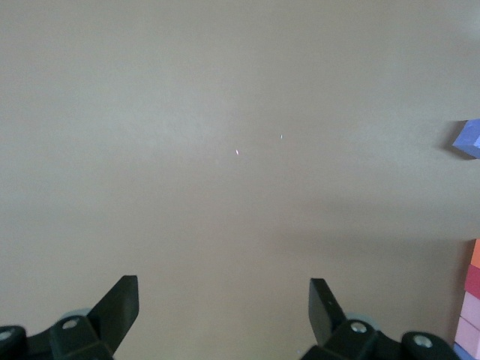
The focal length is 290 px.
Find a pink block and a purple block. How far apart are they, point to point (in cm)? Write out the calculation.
Pink block: pixel (467, 337), depth: about 62.9 cm
Purple block: pixel (467, 142), depth: about 58.9 cm
Difference in the image plane: about 42.2 cm
Depth difference = 62.9 - 58.9 = 4.0 cm
Straight-line distance = sqrt(difference in the image plane^2 + depth difference^2) = sqrt(42.2^2 + 4.0^2) = 42.4 cm
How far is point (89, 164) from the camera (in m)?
0.646
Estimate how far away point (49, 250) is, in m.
0.661
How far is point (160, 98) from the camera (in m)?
0.632
